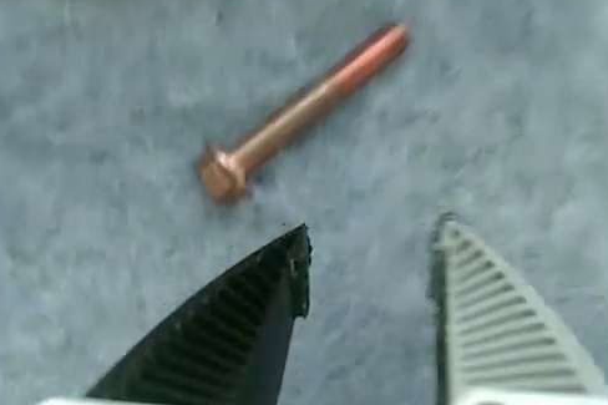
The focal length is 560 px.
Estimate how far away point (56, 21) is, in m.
0.16
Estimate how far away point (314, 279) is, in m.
0.18
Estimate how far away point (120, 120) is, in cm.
16.4
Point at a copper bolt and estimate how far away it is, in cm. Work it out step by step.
Location: (223, 171)
Edges: (204, 187), (387, 25)
Span in the image = √((387 − 204)² + (187 − 25)²) = 244 px
Real span ≈ 7.5 cm
Distance = focal length × real span ÷ span in the image = 560 × 7.5 ÷ 244 = 17.2 cm
